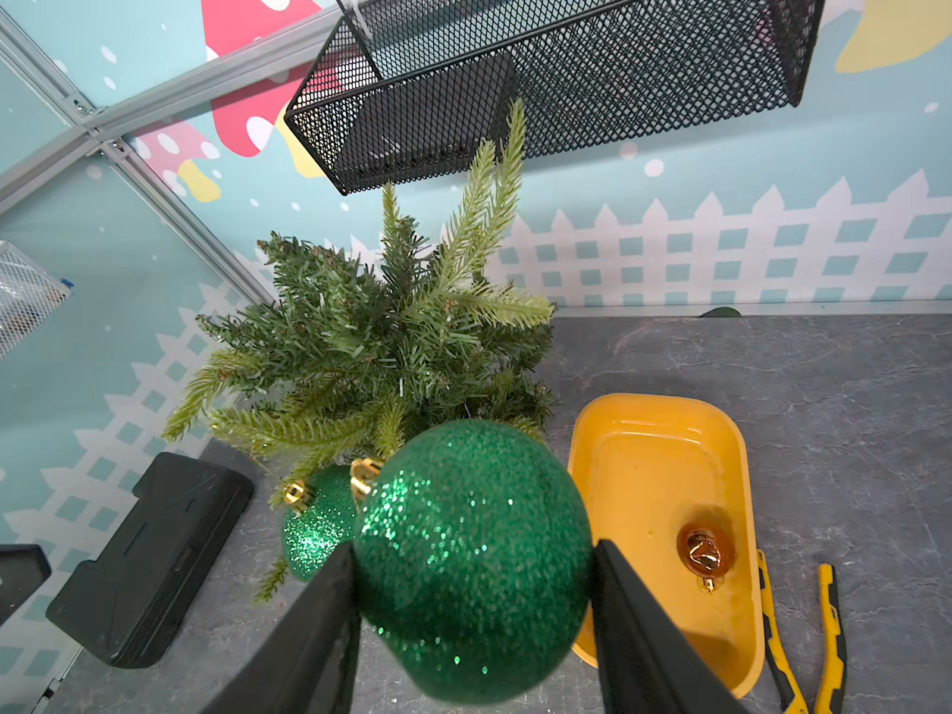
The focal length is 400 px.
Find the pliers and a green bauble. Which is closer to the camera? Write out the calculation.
Pliers: at (831, 692), depth ≈ 31.3 cm
Green bauble: at (474, 534), depth ≈ 7.6 cm
Compare the depths: 7.6 < 31.3
Answer: green bauble
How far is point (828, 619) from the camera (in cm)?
33.6
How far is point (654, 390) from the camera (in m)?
0.520
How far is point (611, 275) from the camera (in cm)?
60.3
